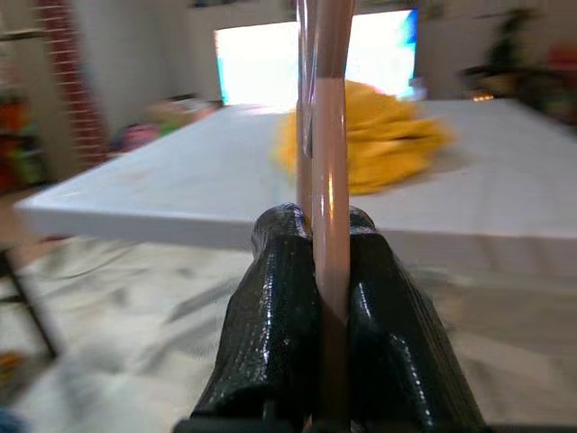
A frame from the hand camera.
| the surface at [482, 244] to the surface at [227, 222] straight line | 0.240m |
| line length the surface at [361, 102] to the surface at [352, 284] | 0.417m |
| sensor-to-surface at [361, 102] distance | 0.444m |
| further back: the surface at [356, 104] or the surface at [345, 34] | the surface at [356, 104] |
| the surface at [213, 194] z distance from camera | 0.415m |
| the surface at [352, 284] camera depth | 0.061m |
